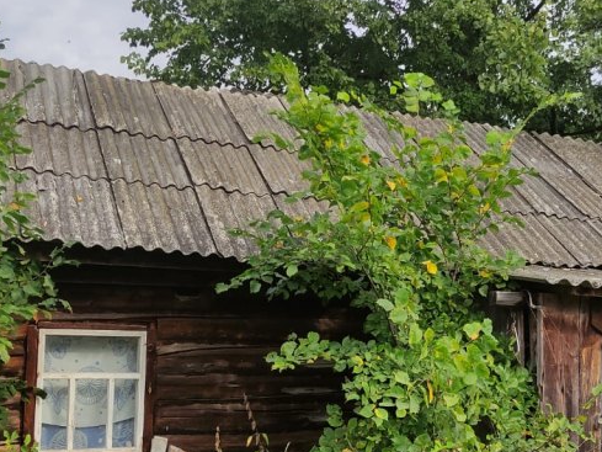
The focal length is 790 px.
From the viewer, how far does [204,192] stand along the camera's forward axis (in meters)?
6.58

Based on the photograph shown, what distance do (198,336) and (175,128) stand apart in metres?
2.29

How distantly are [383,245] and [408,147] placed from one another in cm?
64

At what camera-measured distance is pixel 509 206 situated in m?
7.51

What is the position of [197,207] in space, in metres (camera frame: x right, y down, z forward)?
(-0.80, -0.14, 6.32)

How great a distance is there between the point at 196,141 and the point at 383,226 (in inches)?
128

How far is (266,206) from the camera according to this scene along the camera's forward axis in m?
6.61

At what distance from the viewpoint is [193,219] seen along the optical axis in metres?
6.11

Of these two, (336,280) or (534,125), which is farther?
(534,125)

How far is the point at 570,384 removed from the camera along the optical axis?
16.8ft

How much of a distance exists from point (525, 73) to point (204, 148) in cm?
637

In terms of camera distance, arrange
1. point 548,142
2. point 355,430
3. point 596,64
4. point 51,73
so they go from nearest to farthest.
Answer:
point 355,430 < point 51,73 < point 548,142 < point 596,64

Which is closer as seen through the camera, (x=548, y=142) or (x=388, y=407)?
(x=388, y=407)

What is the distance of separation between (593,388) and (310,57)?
9857mm

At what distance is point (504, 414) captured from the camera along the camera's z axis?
4502mm

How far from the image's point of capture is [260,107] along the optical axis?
862cm

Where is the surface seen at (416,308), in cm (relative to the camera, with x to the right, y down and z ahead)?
(66, 47, 443)

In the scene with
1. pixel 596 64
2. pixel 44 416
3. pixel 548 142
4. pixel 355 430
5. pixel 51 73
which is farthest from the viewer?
pixel 596 64

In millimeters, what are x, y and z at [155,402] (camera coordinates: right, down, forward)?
(-1100, 1347, 6025)

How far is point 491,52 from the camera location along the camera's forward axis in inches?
483

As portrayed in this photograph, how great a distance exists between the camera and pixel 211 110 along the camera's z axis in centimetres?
827

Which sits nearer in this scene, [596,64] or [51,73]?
[51,73]

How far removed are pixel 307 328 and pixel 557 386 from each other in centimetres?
228
